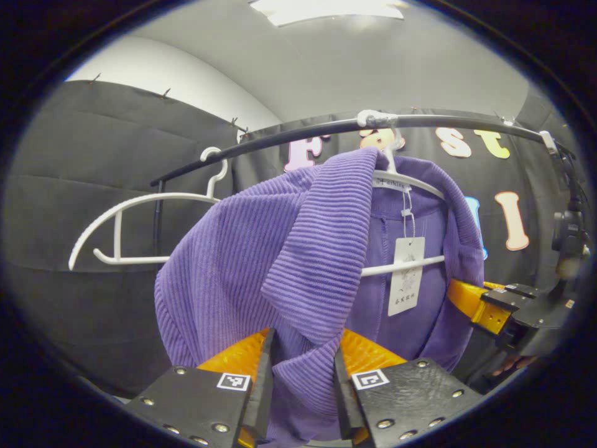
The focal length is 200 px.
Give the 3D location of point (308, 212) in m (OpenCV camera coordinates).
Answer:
(0.006, -0.007, 0.111)

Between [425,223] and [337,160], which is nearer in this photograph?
[337,160]

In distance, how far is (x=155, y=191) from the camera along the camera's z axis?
0.79 metres

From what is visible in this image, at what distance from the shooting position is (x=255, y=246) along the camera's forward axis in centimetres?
12.4

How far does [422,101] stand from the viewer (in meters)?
1.66

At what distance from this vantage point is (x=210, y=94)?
145.6 cm

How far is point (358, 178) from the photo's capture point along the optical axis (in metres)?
0.12

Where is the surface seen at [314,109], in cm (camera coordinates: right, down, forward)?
(25.3, -185.3, 241.1)

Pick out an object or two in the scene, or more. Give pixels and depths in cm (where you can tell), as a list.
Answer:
- dark rail [329, 127]: 22.2 cm
- empty hanger [130, 229]

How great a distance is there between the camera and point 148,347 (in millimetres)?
581

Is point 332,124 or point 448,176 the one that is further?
point 332,124

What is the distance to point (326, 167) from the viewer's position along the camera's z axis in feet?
0.43

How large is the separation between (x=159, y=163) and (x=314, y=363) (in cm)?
111.8

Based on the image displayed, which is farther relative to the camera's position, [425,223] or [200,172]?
[200,172]

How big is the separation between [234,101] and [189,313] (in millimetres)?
2444

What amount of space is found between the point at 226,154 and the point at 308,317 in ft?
0.97

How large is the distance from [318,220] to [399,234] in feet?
0.40

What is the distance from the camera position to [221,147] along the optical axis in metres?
1.20
